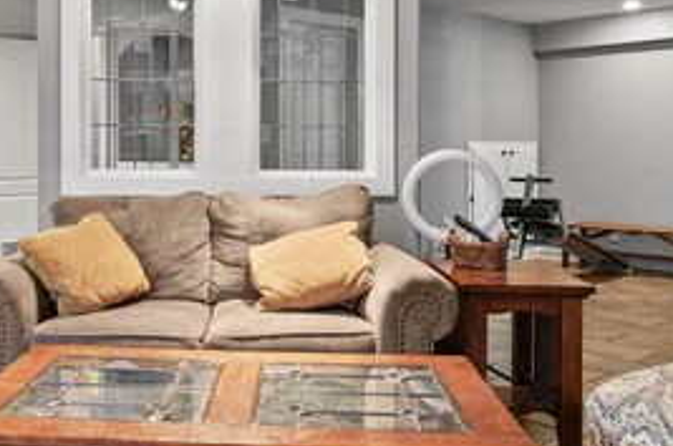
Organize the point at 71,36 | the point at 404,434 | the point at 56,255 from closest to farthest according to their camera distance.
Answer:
the point at 404,434, the point at 56,255, the point at 71,36

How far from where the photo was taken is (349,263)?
306 cm

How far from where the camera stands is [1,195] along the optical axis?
5802 mm

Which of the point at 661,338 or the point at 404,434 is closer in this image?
the point at 404,434

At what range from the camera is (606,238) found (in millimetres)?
7789

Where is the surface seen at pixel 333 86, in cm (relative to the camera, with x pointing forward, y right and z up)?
(406, -2, 71)

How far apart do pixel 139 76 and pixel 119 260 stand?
1299mm

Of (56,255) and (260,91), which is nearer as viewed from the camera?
(56,255)

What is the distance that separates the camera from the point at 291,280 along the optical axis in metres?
3.03

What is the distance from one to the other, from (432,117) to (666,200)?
2222 mm

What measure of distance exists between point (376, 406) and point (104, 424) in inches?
25.7

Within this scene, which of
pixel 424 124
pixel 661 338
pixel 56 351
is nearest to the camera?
pixel 56 351

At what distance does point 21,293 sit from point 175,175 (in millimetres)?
1368

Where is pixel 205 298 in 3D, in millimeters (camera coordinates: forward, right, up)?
(3297, -560, -315)

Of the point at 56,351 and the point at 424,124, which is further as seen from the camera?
the point at 424,124

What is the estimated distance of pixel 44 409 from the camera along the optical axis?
5.96 feet

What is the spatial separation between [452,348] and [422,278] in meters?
0.48

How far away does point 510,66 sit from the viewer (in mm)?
7791

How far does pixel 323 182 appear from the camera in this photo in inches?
157

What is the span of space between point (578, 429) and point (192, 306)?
147 cm

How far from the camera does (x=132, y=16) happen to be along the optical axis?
13.0ft

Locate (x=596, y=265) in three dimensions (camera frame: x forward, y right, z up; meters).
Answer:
(7.64, 2.31, -0.36)

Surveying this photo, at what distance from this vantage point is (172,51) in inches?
156
